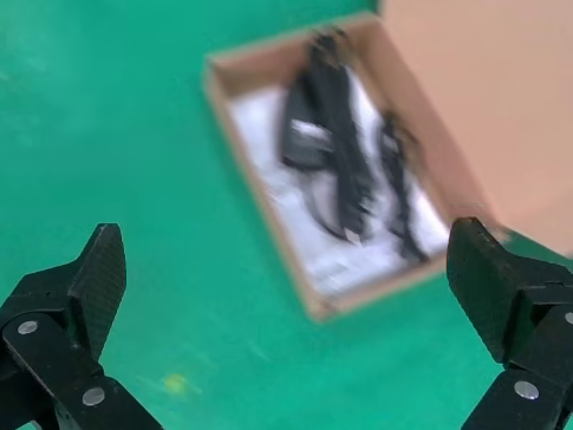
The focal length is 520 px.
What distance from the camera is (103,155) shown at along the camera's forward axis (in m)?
0.451

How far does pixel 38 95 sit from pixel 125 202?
133 mm

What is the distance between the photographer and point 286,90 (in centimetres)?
49.6

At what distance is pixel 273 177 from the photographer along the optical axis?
0.476 m

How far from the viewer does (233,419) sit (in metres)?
0.404

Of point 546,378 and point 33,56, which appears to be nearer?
point 546,378

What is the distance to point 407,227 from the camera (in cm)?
47.9

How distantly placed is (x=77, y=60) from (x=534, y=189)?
434 millimetres

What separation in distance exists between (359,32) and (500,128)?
15.8cm

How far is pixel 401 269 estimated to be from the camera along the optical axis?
467 millimetres

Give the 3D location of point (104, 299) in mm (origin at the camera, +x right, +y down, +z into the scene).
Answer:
(-46, 21, 126)

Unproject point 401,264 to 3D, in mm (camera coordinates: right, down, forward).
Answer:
(101, 44, 469)

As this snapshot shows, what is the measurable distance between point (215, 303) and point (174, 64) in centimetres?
23.9

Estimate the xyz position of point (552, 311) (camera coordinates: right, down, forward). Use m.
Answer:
(0.052, 0.019, 0.105)

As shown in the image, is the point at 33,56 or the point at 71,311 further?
the point at 33,56

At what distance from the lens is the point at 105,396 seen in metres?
0.080

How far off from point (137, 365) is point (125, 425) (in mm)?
351

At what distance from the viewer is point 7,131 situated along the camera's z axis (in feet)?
1.433

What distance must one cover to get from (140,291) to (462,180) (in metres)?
0.298

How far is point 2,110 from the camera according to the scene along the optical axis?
1.450 feet

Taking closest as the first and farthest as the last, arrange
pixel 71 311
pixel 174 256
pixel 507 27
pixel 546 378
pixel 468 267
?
pixel 546 378
pixel 71 311
pixel 468 267
pixel 174 256
pixel 507 27

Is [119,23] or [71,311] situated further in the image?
[119,23]

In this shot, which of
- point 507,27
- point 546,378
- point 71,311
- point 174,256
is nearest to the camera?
point 546,378
